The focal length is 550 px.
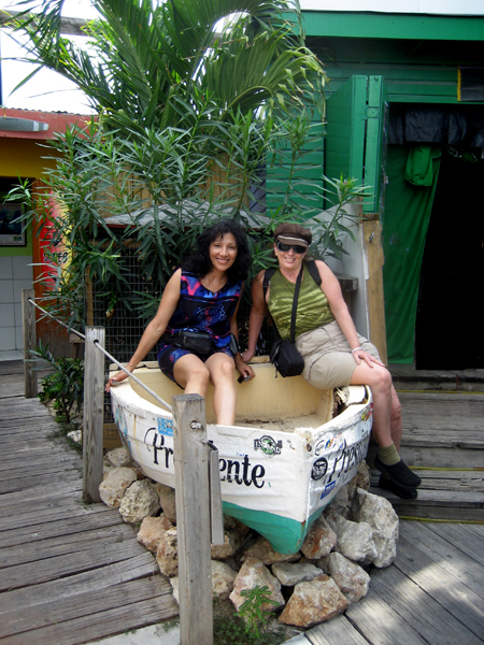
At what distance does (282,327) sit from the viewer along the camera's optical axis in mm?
3605

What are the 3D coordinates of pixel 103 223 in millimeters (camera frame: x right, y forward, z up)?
(-976, 3916, 703)

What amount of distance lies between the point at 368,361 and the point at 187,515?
5.39 ft

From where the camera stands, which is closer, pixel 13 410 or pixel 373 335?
pixel 373 335

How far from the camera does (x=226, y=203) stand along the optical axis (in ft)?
12.9

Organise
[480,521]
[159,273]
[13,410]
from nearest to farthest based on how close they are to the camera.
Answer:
[480,521]
[159,273]
[13,410]

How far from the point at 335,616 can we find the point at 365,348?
159 cm

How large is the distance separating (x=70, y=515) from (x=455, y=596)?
215 cm

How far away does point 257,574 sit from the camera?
2.58 m

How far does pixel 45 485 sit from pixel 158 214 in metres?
1.99

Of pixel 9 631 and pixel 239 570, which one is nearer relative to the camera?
pixel 9 631

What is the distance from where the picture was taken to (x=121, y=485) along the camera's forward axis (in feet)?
11.1

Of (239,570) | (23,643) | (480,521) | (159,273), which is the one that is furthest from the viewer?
(159,273)

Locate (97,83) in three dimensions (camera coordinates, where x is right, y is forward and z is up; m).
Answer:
(-1.18, 4.50, 1.94)

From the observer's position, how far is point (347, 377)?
3.34 meters

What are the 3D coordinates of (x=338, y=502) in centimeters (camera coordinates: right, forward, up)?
(55, 319, -104)

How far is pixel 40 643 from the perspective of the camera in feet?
7.45

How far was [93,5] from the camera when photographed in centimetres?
413

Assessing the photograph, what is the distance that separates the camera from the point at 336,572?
8.76 feet

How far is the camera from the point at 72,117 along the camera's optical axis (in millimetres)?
6723

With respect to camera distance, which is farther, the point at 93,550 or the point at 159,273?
the point at 159,273

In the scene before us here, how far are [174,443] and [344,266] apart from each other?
298 cm

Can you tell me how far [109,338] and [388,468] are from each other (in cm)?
221
